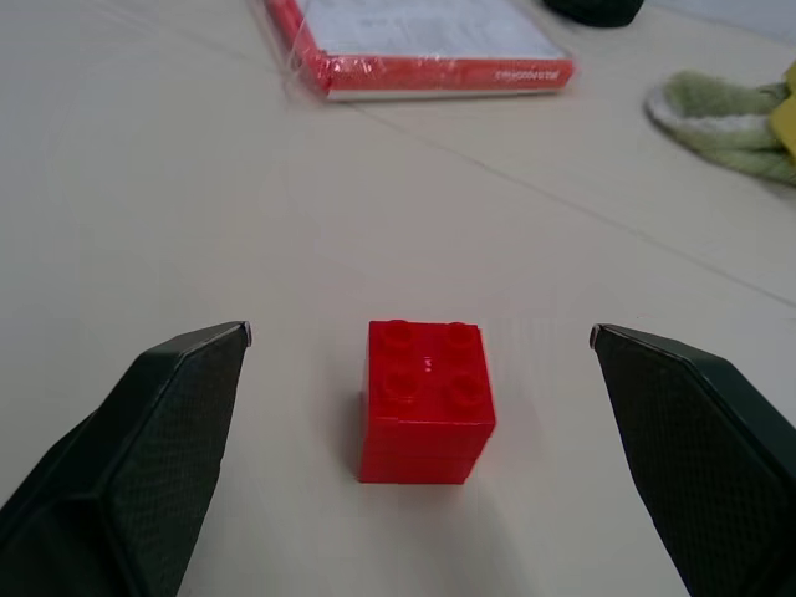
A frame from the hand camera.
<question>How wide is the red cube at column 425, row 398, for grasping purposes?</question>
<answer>Roughly 3.2 cm</answer>
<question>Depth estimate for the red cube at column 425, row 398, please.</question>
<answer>Roughly 12.5 cm</answer>
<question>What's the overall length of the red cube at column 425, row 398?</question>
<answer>Roughly 4.6 cm</answer>
